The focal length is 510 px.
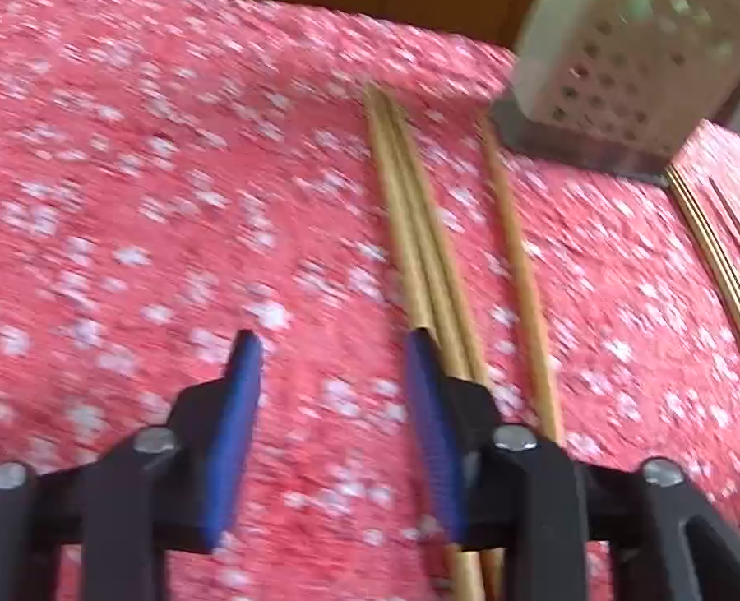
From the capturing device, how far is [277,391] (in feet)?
0.522

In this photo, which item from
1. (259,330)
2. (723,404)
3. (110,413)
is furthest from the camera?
(723,404)

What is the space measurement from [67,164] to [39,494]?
173 millimetres

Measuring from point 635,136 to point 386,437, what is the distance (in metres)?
0.234

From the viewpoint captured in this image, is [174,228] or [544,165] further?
[544,165]

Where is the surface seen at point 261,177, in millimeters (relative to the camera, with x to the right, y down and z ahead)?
(-47, -53, 213)

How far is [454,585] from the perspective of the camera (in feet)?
0.443

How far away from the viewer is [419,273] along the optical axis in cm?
20.1

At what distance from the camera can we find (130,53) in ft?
0.804

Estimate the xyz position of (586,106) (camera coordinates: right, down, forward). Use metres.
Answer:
(0.122, -0.103, 0.246)

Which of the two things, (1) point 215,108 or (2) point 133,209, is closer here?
(2) point 133,209

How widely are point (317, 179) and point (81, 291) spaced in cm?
11.3

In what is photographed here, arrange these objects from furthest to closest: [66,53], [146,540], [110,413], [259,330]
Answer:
[66,53]
[259,330]
[110,413]
[146,540]

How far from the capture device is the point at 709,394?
202 mm

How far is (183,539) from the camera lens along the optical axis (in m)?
0.067

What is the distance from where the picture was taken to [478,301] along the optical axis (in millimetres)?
202

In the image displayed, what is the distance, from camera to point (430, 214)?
0.724 feet

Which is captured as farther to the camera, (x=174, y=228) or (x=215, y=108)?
(x=215, y=108)

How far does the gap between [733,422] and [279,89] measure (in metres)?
0.294

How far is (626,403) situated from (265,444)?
14.3cm

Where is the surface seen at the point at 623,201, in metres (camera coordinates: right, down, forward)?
(0.155, -0.055, 0.276)

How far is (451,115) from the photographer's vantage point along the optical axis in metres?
0.279

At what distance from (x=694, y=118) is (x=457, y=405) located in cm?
27.5
